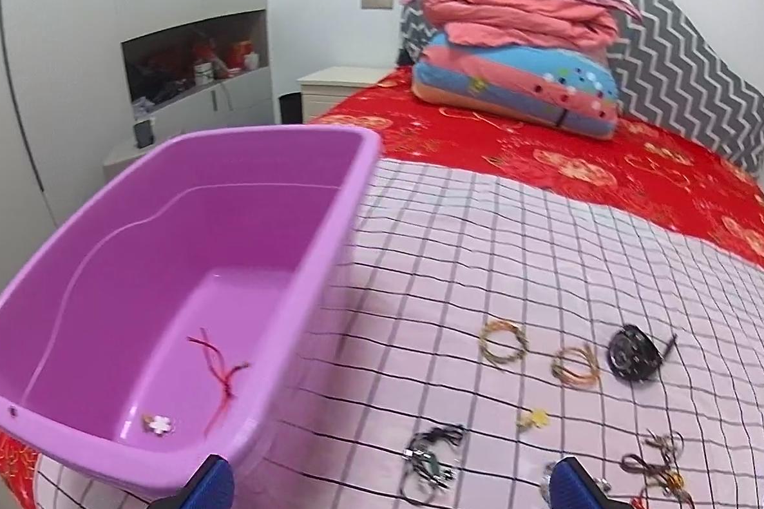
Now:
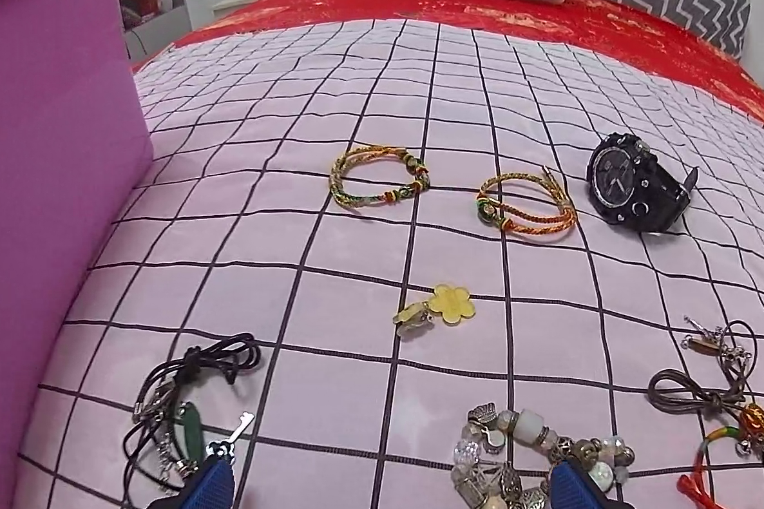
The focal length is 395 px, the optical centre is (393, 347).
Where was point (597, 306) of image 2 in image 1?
[602, 422]
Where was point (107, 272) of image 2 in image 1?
[352, 372]
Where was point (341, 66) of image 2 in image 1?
[464, 233]
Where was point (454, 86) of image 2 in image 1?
[538, 267]
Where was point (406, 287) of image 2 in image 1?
[519, 408]
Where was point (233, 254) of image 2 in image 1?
[438, 380]
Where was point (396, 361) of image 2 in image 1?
[517, 441]
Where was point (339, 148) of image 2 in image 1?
[480, 317]
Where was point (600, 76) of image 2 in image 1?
[630, 244]
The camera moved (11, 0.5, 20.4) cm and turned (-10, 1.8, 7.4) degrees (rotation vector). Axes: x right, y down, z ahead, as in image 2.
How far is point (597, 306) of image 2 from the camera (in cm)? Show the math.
Same point in image 1: (602, 422)
Lens distortion: too large to triangulate
Depth ~ 17.3 cm
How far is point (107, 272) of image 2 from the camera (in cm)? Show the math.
Same point in image 1: (352, 372)
Lens distortion: too large to triangulate
Depth ~ 18.0 cm
